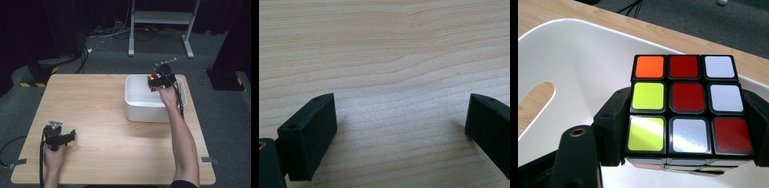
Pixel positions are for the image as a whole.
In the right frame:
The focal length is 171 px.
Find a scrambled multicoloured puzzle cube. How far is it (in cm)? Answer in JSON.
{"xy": [687, 103], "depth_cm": 8.7}
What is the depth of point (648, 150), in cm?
7.7
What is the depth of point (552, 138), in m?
0.188
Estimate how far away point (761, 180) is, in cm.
19.4
